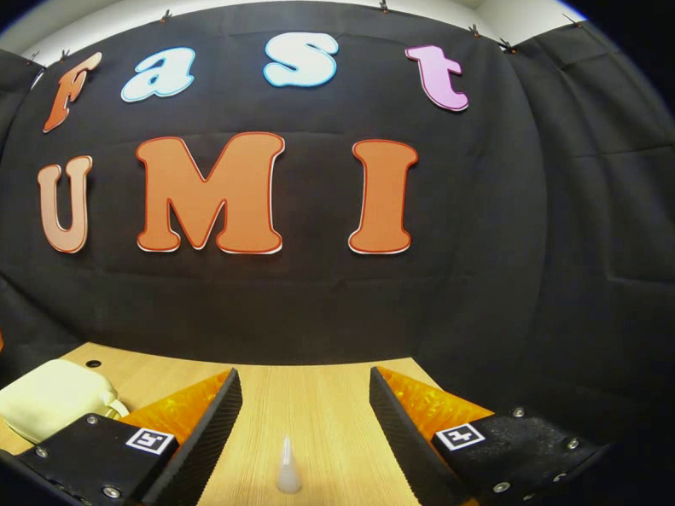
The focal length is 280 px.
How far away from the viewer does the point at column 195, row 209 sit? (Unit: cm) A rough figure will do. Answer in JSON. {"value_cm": 54}
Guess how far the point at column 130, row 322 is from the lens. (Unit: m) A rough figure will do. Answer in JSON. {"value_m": 0.58}
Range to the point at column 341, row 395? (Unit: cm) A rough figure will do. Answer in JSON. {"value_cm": 57}
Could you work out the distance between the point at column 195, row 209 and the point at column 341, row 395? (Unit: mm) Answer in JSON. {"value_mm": 597}
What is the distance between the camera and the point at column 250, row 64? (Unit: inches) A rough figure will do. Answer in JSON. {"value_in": 19}
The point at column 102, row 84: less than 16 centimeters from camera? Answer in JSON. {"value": false}
